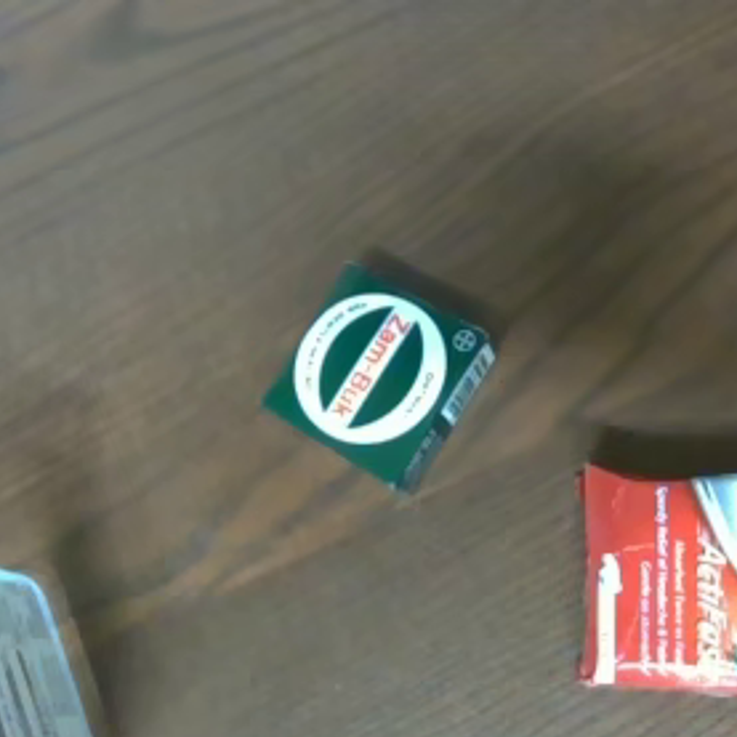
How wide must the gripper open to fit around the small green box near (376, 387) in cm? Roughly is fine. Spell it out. six centimetres
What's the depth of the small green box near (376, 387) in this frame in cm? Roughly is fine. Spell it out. thirty centimetres
